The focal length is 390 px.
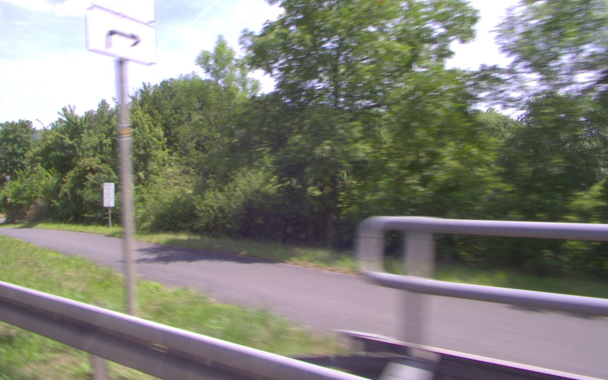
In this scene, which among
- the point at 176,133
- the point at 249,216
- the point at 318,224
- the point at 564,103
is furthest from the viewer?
the point at 176,133

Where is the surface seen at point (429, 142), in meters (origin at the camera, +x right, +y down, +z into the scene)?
(2.33, -0.85, 7.45)

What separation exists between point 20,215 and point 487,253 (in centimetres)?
3107

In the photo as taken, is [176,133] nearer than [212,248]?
No

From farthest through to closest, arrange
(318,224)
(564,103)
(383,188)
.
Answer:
1. (318,224)
2. (383,188)
3. (564,103)

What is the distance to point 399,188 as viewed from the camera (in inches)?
298

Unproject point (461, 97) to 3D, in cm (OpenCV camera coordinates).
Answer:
(282, -160, 724)

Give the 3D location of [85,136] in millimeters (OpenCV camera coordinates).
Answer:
(-12254, -2870, 20951)

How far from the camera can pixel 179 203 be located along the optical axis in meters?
13.6

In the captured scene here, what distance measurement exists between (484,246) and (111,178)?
15.8 meters

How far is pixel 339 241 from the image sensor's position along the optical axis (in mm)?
8817

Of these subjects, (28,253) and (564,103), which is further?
(28,253)

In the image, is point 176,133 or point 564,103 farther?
point 176,133

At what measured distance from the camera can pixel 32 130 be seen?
68.7 m

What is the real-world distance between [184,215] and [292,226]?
16.2ft

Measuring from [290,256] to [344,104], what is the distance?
12.2ft

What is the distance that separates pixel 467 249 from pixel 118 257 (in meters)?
7.30

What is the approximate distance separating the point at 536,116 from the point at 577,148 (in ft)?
2.59

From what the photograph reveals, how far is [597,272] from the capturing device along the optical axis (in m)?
6.46

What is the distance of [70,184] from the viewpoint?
1913 cm

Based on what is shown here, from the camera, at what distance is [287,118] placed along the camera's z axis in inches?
305

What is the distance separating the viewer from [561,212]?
6120mm

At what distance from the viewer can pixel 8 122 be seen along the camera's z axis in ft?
239
